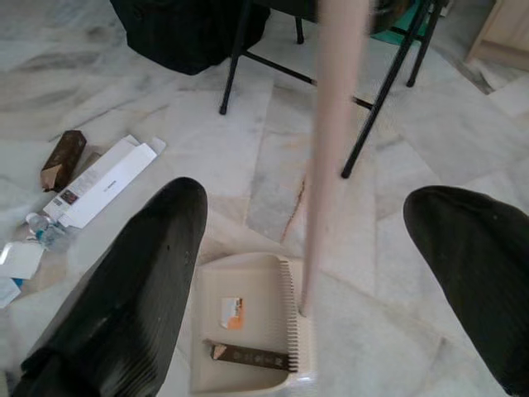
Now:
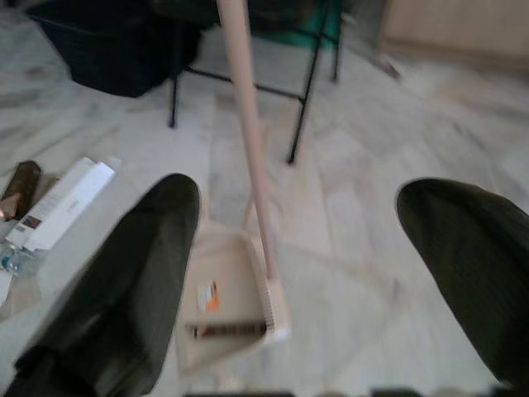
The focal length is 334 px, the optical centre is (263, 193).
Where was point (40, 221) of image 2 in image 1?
[76, 197]
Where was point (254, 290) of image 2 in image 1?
[282, 318]
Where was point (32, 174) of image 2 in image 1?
[76, 145]
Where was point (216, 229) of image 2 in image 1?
[250, 238]
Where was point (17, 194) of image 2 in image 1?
[59, 165]
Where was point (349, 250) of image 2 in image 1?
[394, 290]
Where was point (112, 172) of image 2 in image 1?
[154, 154]
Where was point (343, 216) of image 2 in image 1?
[394, 248]
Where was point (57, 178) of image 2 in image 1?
[99, 153]
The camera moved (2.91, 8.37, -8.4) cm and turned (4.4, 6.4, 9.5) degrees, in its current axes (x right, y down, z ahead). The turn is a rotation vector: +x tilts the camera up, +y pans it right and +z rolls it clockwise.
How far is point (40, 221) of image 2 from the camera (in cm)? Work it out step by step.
Same point in image 1: (76, 197)
Lens distortion: small
Without the rotation = (76, 197) rotated by (-4.4, -6.4, -9.5) degrees = (28, 261)
Disparity in y = 261 − 221 = 40 px
Pixels from centre = 261 − 193 = 68 px
Depth = (focal length × move down − pixels from centre × move ahead) / disparity = (334 × 8.37 − 68 × (-8.4)) / 40 = (2795.58 − (-571.2)) / 40 = 3366.78 / 40 = 84.2 cm
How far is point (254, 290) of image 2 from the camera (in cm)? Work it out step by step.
Same point in image 1: (282, 318)
Lens distortion: small
Without the rotation = (282, 318) rotated by (-4.4, -6.4, -9.5) degrees = (268, 346)
Disparity in y = 346 − 290 = 56 px
Pixels from centre = 346 − 193 = 153 px
Depth = (focal length × move down − pixels from centre × move ahead) / disparity = (334 × 8.37 − 153 × (-8.4)) / 56 = (2795.58 − (-1285.2)) / 56 = 4080.78 / 56 = 72.9 cm
